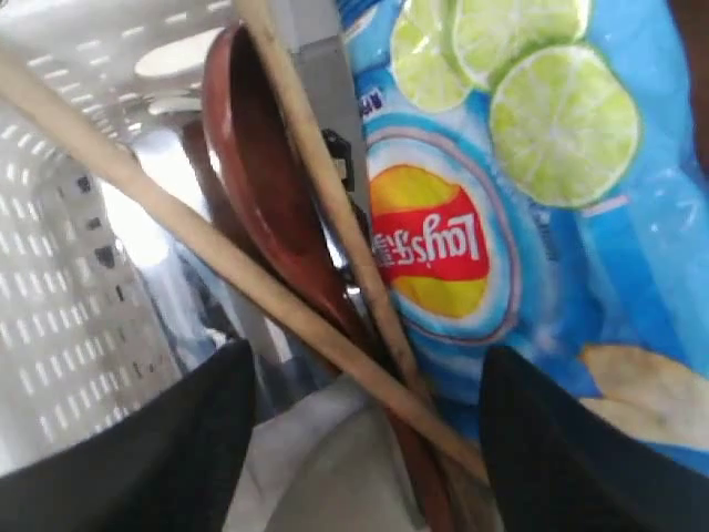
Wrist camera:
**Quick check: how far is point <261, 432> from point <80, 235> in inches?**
3.8

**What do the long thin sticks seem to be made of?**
Wood or bamboo

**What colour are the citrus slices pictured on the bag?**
The citrus slices are light green.

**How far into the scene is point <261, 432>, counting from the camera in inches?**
7.6

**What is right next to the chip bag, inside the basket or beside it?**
Long thin sticks and a dark reddish-brown spoon are next to the chip bag.

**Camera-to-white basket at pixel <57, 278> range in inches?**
5.4

